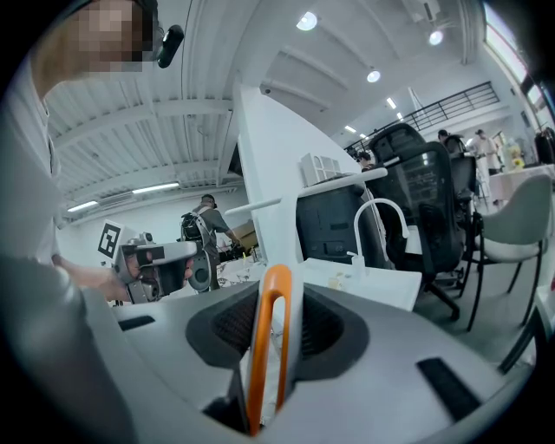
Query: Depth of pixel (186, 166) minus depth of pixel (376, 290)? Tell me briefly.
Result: 212.8 cm behind.
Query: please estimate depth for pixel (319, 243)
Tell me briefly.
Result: 96.8 cm, roughly.
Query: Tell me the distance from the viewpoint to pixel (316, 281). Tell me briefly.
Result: It's about 65.3 cm away.
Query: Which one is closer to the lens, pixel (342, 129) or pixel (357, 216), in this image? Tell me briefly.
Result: Pixel (357, 216) is closer.
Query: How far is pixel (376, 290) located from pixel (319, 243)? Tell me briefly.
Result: About 57.1 cm.
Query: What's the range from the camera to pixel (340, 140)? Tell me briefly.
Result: Roughly 547.0 cm.
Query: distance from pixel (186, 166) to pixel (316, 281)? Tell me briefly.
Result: About 337.9 cm apart.
